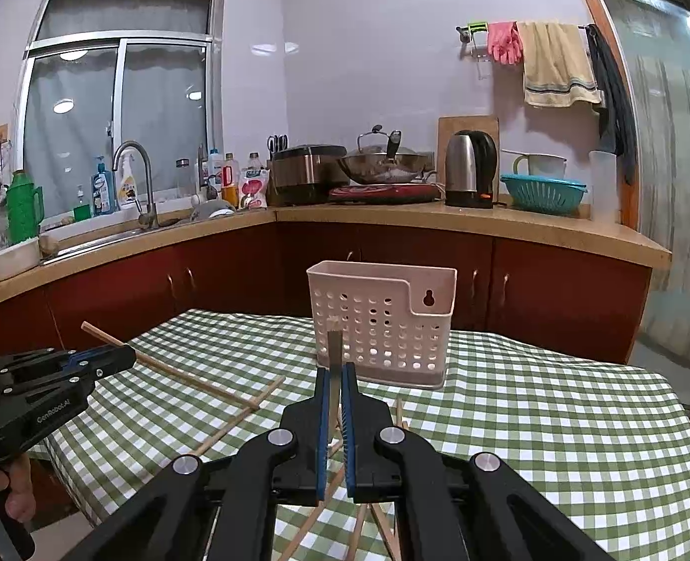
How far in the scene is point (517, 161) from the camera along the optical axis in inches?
31.33

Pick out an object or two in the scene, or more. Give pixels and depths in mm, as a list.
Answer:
- chopstick (334, 349): 114 mm
- holder (381, 314): 360 mm

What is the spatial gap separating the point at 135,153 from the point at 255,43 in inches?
38.23

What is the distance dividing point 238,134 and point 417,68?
3.162ft

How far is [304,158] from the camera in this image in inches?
42.14

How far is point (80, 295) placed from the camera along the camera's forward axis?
1.821ft

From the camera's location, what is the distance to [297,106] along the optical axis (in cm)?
158.0

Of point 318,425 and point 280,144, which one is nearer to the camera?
point 318,425

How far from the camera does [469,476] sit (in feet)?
0.204

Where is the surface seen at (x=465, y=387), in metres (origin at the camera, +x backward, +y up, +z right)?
(-0.364, -0.138, 0.161)

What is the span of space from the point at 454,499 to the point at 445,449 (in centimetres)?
24.9

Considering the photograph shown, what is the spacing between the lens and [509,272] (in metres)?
0.589

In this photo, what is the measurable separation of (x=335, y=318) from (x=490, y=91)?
1126mm

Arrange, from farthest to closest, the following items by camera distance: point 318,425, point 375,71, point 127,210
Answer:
point 375,71
point 127,210
point 318,425

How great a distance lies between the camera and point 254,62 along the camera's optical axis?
139.0 cm

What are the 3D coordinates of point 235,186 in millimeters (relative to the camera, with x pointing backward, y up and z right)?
(-1265, 427, -487)

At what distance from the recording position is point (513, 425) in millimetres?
284

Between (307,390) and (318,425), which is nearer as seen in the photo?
(318,425)
